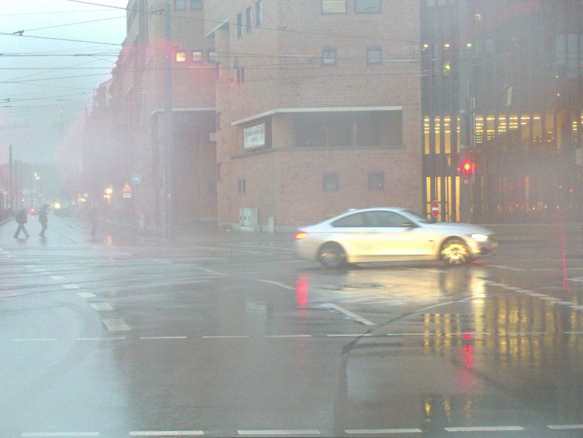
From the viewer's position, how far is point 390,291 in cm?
2801

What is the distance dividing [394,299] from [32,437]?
20489 mm

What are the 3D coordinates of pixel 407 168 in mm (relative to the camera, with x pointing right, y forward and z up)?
(6193, 66484, 2658)

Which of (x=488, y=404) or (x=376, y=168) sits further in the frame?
(x=376, y=168)

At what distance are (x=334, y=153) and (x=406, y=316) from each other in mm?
39198

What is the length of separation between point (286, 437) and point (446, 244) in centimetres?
1995

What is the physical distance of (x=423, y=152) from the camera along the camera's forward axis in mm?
66441

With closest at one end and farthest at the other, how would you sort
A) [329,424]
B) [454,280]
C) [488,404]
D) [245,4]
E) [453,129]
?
1. [329,424]
2. [488,404]
3. [454,280]
4. [453,129]
5. [245,4]

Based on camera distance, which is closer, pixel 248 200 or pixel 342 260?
pixel 342 260

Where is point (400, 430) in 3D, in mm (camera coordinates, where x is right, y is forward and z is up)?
(728, 8332, -1399)

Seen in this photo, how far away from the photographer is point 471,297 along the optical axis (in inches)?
1090

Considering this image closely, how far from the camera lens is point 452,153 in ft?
218

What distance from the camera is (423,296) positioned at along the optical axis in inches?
1096

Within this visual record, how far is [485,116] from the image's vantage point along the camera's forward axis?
58.1 m

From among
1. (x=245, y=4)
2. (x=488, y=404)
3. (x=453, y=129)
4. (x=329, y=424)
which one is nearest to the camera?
(x=329, y=424)

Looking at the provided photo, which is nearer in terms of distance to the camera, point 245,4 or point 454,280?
point 454,280

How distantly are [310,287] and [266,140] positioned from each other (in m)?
44.2

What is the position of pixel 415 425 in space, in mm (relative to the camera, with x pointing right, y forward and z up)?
(835, 8402, -1376)

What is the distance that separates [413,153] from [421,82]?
12.2 feet

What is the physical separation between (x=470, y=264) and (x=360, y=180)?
3918cm

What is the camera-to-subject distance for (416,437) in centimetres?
815

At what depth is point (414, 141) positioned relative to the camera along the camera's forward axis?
66.4 m

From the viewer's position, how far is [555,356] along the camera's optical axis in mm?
42490
